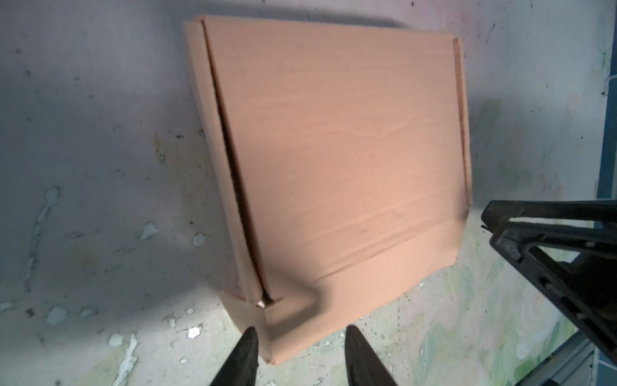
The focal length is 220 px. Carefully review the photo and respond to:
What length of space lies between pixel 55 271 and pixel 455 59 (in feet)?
0.770

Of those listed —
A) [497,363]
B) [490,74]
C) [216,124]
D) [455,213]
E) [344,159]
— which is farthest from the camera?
[497,363]

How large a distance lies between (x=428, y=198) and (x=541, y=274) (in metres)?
0.066

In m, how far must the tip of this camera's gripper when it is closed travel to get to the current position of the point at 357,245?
0.048

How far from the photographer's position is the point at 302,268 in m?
0.095

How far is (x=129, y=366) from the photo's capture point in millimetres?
110

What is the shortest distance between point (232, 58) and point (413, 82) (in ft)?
0.323

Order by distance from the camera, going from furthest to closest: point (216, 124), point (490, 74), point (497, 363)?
point (497, 363), point (490, 74), point (216, 124)

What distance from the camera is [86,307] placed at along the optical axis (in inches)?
3.96

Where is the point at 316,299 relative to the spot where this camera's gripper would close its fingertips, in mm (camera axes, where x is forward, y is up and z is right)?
(7, 12, 9)

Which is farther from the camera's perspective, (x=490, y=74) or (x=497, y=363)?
(x=497, y=363)

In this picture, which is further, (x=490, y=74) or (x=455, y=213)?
(x=490, y=74)

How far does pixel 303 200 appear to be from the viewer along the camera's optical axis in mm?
94

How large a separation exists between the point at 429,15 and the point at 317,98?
0.165 meters

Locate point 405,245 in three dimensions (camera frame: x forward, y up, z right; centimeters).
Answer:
(12.4, -1.9, 6.0)

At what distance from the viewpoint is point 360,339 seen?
0.270 ft

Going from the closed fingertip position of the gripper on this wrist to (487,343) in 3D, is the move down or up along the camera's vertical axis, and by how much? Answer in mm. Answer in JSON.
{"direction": "down", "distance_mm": 100}

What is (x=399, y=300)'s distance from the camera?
191 millimetres

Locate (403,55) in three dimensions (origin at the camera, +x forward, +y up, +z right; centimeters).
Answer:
(11.7, 7.9, 5.6)

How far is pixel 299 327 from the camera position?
100mm

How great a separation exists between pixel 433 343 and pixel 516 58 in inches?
11.84

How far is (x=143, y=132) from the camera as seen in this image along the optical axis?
0.104 metres

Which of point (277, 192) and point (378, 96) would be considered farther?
point (378, 96)

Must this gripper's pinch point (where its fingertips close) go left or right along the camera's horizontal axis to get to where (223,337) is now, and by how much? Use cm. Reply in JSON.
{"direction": "left", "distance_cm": 4.4}

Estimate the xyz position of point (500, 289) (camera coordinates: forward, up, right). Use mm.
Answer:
(267, -89, 248)

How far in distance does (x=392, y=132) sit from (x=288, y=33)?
6.7 cm

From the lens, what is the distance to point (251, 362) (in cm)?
7.9
